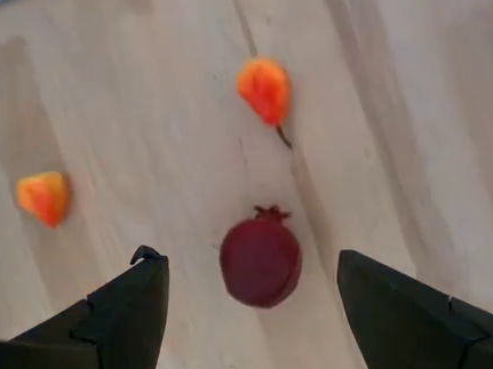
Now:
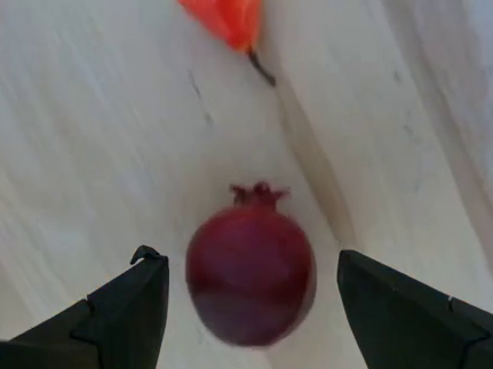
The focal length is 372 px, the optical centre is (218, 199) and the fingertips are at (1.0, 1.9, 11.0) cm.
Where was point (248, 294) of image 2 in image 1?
[256, 274]
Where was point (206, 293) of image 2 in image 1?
[231, 270]
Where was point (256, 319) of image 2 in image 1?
[259, 289]
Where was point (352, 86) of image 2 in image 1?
[339, 155]
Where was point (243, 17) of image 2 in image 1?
[276, 107]
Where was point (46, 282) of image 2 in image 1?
[118, 256]
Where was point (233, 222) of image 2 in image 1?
[253, 228]
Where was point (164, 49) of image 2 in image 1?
[225, 117]
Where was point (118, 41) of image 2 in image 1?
[197, 109]
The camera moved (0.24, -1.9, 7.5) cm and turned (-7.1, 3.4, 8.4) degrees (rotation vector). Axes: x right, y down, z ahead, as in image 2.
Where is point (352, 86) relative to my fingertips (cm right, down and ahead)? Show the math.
Same point in image 1: (339, 155)
Lens distortion: small
Corrected for the turn = (339, 155) rotated by (7.1, -3.4, -8.4) degrees = (307, 93)
Parallax in x = 307 − 352 = -45 px
Pixels from centre = 307 − 218 = 89 px
Depth = (focal length × move right − pixels from centre × move ahead) ÷ parallax = (372 × 0.24 − 89 × 7.5) ÷ (-45) = (89.28 − 667.5) ÷ (-45) = -578.22 ÷ (-45) = 12.8 cm
Right of the camera = (x − centre x) × depth ÷ focal length = (352 − 218) × 12.8 ÷ 372 = 4.6 cm
Down from the camera = (y − centre y) × depth ÷ focal length = (86 − 199) × 12.8 ÷ 372 = -3.9 cm
From the fingertips = (right, down, depth) − fingertips = (4.6, -3.9, 12.8) − (1.0, 1.9, 11.0) = (3.6, -5.8, 1.8) cm
Between the fingers? no
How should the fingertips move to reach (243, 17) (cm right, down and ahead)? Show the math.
Same point in image 1: (276, 107)
Lens distortion: small
Corrected for the turn = (276, 107) rotated by (7.1, -3.4, -8.4) degrees = (238, 51)
Parallax in y = 51 − 17 = 34 px
Pixels from centre = 51 − 199 = -148 px
Depth = (focal length × move down − pixels from centre × move ahead) ÷ parallax = (372 × (-1.9) − (-148) × 7.5) ÷ 34 = (-706.8 − (-1110)) ÷ 34 = 403.2 ÷ 34 = 11.9 cm
Right of the camera = (x − centre x) × depth ÷ focal length = (243 − 218) × 11.9 ÷ 372 = 0.8 cm
Down from the camera = (y − centre y) × depth ÷ focal length = (17 − 199) × 11.9 ÷ 372 = -5.8 cm
From the fingertips = (right, down, depth) − fingertips = (0.8, -5.8, 11.9) − (1.0, 1.9, 11.0) = (-0.2, -7.7, 0.9) cm
Between the fingers? no
